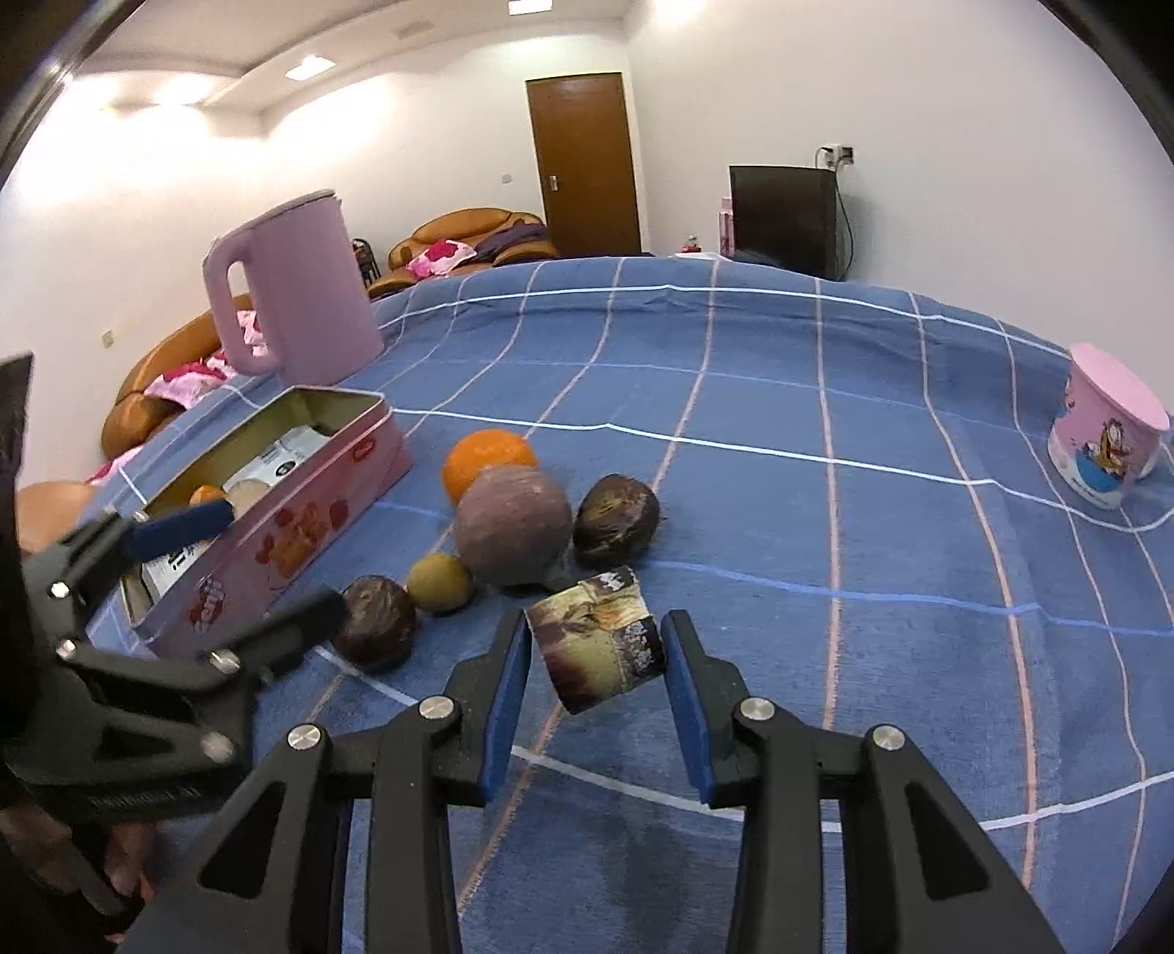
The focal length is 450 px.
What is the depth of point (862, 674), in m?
0.130
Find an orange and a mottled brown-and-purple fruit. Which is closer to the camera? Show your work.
Orange: pixel (486, 448), depth ≈ 20.6 cm
Mottled brown-and-purple fruit: pixel (511, 531), depth ≈ 15.5 cm
Comparison: 15.5 < 20.6
Closer to the camera: mottled brown-and-purple fruit
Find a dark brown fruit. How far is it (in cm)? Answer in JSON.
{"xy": [376, 637], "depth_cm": 14.8}
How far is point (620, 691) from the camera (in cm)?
10.8
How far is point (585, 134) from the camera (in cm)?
311.3
